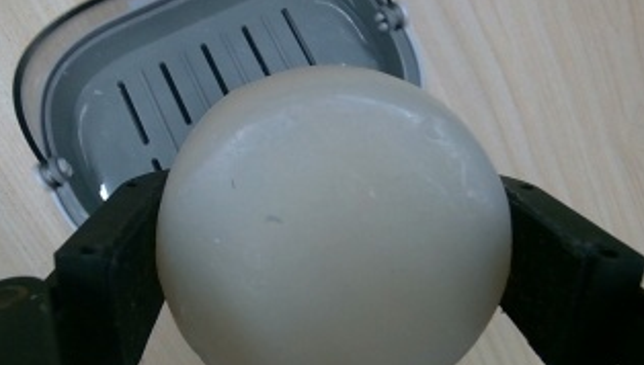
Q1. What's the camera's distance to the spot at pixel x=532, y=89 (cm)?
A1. 22

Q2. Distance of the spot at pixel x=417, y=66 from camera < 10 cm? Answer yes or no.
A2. no

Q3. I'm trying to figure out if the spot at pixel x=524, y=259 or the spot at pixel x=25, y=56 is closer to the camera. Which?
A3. spot at pixel x=524, y=259

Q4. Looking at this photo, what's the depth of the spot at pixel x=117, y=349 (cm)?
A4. 7

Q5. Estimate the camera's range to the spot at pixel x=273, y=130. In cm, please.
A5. 7

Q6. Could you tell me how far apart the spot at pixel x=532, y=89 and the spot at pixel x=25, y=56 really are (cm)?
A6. 23

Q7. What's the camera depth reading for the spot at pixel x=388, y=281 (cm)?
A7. 8

